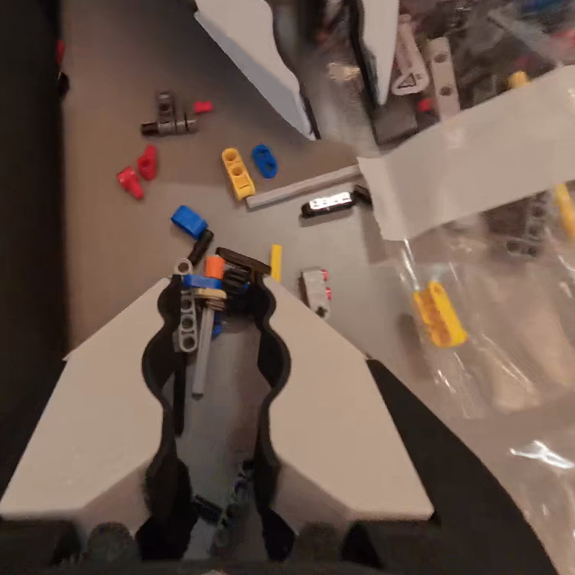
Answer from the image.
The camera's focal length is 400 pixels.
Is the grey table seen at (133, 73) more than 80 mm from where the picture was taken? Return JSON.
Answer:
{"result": true}
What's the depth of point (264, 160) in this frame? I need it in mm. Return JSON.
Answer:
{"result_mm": 186}
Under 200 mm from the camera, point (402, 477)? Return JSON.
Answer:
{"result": true}
